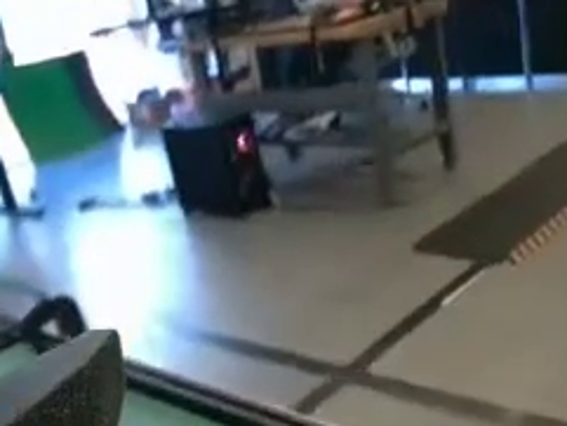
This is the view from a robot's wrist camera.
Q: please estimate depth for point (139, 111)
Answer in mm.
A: 5784 mm
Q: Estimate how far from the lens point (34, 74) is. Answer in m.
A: 5.294 m
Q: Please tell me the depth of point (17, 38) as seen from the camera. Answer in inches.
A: 211.5 in
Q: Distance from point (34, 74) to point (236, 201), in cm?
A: 221.3 cm
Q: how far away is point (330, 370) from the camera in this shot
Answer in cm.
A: 229.3 cm
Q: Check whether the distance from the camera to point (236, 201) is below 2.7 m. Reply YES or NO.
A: NO
